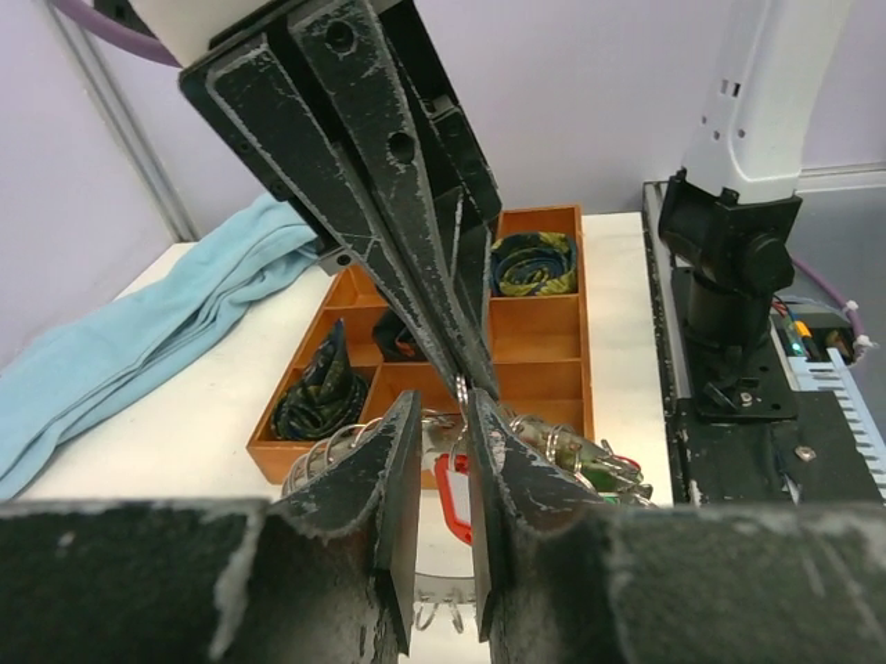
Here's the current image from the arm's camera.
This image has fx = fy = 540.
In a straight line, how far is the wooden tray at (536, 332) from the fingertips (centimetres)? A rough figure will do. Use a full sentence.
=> The straight-line distance between the gripper tips and the wooden tray at (536, 332) is 36 centimetres.
